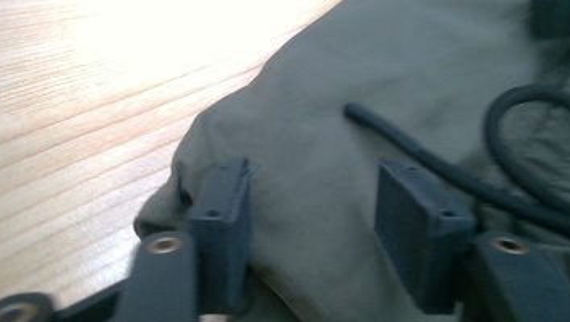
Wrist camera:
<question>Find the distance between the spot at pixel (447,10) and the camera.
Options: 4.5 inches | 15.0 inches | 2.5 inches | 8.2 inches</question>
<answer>8.2 inches</answer>
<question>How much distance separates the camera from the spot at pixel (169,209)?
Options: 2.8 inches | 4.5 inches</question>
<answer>4.5 inches</answer>
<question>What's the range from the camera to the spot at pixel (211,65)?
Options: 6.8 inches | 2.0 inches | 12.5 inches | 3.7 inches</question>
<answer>6.8 inches</answer>
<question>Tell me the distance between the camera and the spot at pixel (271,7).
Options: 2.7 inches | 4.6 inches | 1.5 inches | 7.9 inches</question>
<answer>7.9 inches</answer>
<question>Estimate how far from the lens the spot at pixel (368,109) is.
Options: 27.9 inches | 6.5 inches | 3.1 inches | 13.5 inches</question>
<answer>6.5 inches</answer>
